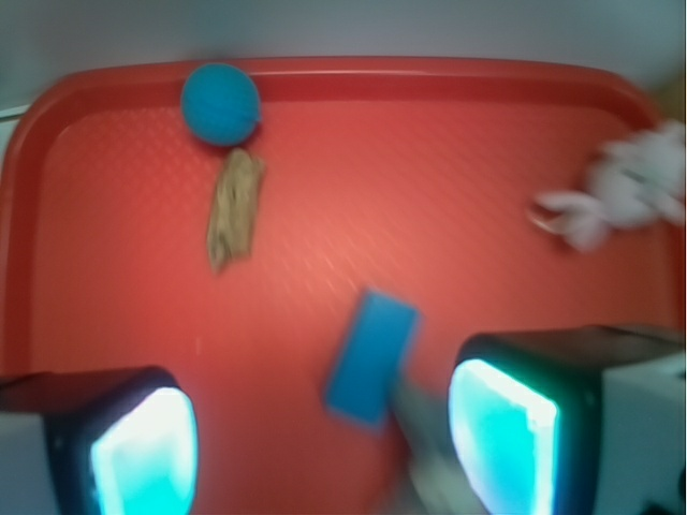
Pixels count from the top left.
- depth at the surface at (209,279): 18.9 cm.
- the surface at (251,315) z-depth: 18.6 cm.
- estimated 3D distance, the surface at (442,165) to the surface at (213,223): 13.1 cm.
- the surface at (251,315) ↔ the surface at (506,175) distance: 16.3 cm.
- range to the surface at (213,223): 18.9 cm.
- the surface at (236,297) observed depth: 18.7 cm.
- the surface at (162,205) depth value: 19.4 cm.
